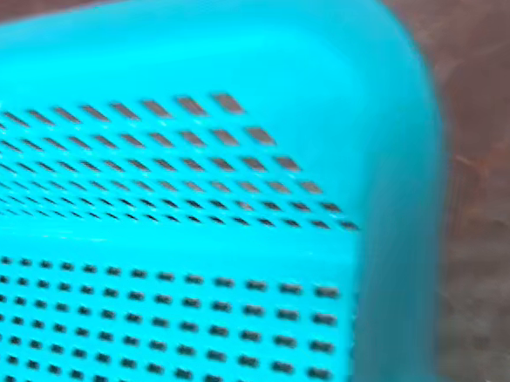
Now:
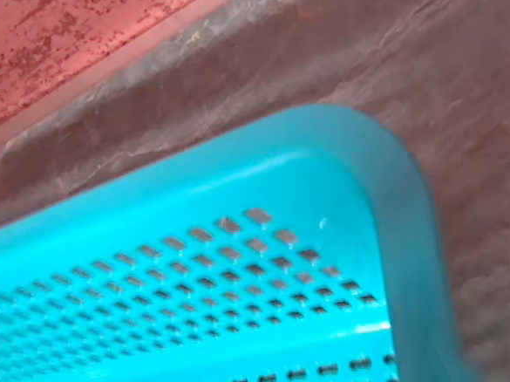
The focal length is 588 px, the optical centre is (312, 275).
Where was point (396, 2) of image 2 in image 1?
out of view
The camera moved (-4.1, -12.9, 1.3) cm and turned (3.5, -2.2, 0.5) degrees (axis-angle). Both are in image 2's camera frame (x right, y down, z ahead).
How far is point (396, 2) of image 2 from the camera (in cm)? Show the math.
In image 1: out of view, so can't triangulate
Depth by eye ≈ 26.0 cm
